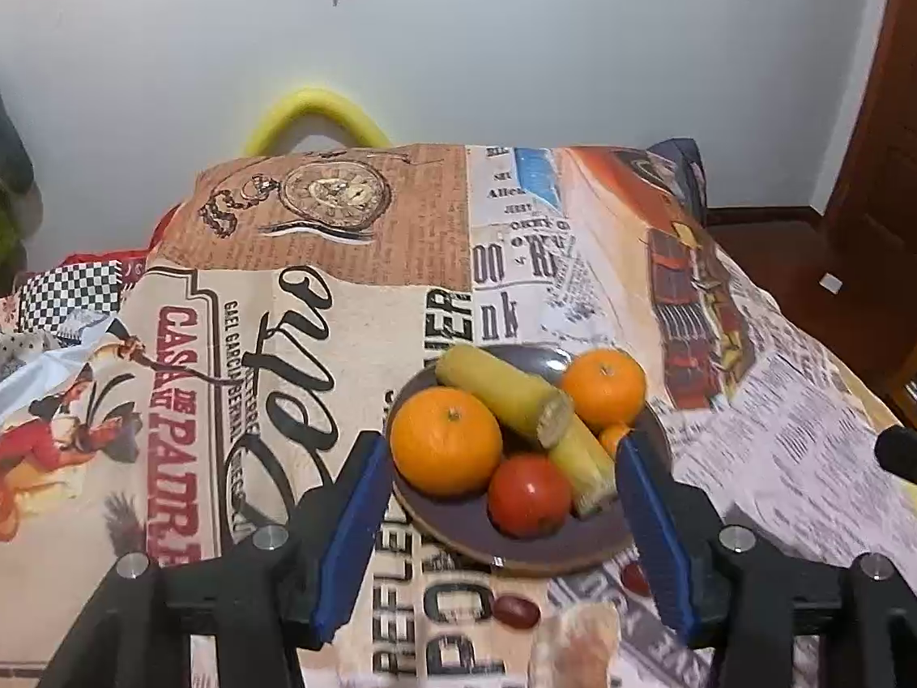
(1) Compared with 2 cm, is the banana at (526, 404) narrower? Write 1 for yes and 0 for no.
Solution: 0
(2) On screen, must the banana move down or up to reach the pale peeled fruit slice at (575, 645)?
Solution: down
